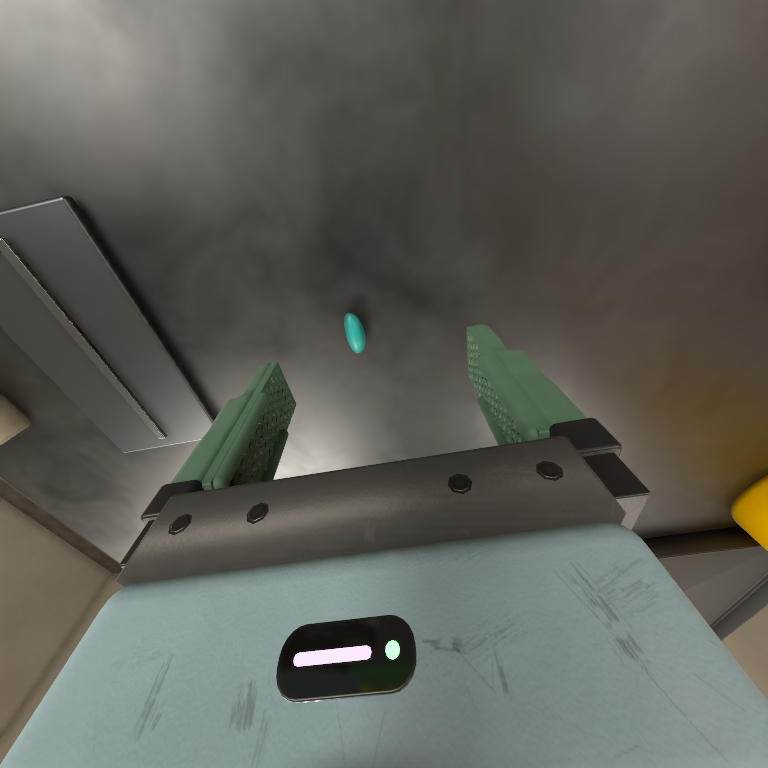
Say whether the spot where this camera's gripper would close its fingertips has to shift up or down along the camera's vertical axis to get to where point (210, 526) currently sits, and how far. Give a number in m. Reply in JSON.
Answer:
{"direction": "down", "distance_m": 0.039}

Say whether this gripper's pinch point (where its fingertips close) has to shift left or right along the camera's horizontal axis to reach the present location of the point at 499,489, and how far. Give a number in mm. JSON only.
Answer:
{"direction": "right", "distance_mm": 27}

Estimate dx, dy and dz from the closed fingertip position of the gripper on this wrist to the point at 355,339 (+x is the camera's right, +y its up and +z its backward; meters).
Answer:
(-0.012, 0.017, -0.014)

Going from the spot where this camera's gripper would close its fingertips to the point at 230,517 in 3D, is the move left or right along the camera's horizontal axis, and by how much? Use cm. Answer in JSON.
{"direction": "left", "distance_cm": 2.9}

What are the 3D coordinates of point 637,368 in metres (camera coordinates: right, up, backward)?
(0.171, 0.010, -0.198)

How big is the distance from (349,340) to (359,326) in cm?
1.0

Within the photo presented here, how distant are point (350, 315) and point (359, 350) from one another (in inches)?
0.85

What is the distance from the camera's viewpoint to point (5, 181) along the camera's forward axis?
0.432 feet

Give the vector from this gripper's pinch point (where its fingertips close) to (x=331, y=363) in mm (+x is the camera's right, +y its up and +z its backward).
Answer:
(-29, 5, -35)

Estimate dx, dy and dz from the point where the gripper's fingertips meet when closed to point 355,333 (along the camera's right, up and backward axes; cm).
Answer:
(-1.2, 2.0, -1.2)

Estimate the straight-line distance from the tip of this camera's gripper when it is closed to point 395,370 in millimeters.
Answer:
41

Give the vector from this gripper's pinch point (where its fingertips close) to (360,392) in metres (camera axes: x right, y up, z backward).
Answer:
(-0.012, -0.014, -0.048)

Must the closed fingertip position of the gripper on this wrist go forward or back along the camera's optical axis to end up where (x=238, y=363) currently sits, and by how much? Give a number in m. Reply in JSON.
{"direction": "forward", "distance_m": 0.033}

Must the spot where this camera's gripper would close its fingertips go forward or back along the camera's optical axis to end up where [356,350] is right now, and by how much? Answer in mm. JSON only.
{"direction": "forward", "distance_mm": 20}

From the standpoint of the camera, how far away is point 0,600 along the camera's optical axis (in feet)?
4.46

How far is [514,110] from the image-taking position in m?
0.12

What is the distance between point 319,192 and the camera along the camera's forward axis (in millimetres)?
138

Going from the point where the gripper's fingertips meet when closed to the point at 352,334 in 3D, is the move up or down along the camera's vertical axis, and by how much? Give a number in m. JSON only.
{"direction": "up", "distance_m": 0.020}

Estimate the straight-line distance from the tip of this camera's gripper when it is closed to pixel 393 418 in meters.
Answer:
0.07
